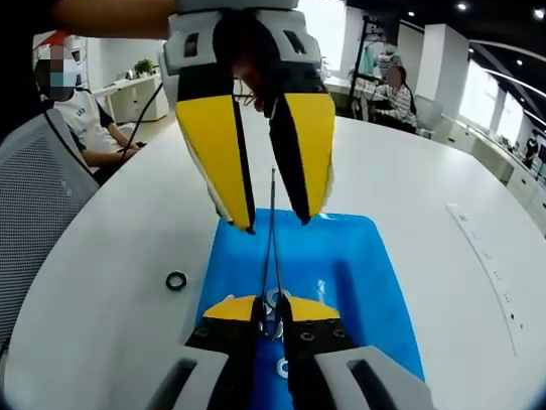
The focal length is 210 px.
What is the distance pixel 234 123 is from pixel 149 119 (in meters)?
3.587

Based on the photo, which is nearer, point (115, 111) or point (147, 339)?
point (147, 339)

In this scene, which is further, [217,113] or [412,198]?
[412,198]

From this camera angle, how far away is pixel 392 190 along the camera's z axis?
0.304 metres

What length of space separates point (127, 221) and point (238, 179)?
0.212 metres

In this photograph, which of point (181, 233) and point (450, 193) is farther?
point (450, 193)

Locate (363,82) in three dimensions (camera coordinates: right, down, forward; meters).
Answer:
(0.859, -1.167, 1.654)

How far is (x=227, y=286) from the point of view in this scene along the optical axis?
0.158 meters

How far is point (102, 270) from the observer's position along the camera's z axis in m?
0.151

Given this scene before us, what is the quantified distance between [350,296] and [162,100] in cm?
367.2

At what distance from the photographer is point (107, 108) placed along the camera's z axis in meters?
1.929

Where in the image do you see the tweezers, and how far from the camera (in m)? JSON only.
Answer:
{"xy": [271, 249], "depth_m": 0.180}

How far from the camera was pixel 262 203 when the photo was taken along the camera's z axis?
9.93 inches

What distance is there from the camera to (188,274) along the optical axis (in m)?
0.168

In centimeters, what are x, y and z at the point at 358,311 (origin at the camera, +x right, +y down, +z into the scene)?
(6.7, 8.5, 14.5)

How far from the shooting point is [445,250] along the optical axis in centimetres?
20.7

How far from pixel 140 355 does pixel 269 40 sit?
0.215 meters

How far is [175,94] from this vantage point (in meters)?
0.069
